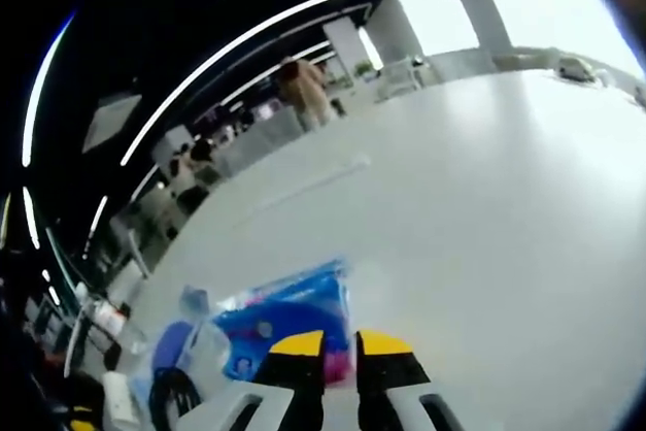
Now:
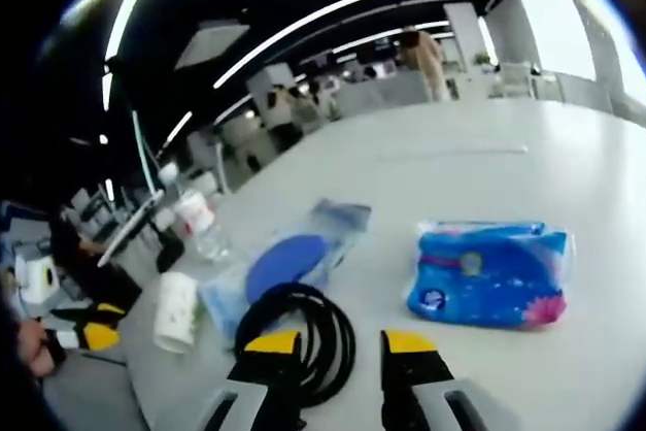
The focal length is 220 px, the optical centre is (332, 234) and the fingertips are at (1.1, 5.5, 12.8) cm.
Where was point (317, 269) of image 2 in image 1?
[183, 352]
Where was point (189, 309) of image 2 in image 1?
[126, 397]
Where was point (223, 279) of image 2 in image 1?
[141, 369]
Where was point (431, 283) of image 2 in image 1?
[239, 352]
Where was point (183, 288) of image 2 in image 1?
[117, 382]
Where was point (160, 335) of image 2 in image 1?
[114, 419]
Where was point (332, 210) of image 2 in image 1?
[189, 297]
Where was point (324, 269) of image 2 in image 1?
[185, 352]
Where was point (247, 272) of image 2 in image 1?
[152, 361]
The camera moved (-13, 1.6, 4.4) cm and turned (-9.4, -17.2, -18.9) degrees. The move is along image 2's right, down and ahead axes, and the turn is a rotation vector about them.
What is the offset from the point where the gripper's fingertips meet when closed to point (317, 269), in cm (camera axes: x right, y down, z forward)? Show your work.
Match in image 1: (183, 352)
Lens distortion: too large to triangulate
Depth by eye ~ 21.0 cm
Right of the camera = (x - centre x) * depth / focal length = (317 - 332) * 21.0 / 220 = -1.4 cm
Down from the camera = (y - centre y) * depth / focal length = (269 - 234) * 21.0 / 220 = 3.3 cm
Offset = (right, down, depth) - fingertips = (-1.4, 3.3, 21.0) - (1.1, 5.5, 12.8) = (-2.5, -2.2, 8.2) cm
Between the fingers? no
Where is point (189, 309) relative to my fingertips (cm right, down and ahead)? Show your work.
Match in image 1: (126, 397)
Lens distortion: too large to triangulate
Depth by eye ~ 19.5 cm
Right of the camera ~ -15.9 cm
Down from the camera ~ 8.4 cm
Offset = (right, down, depth) - fingertips = (-15.9, 8.4, 19.5) - (1.1, 5.5, 12.8) = (-17.0, 2.9, 6.7) cm
Between the fingers? no
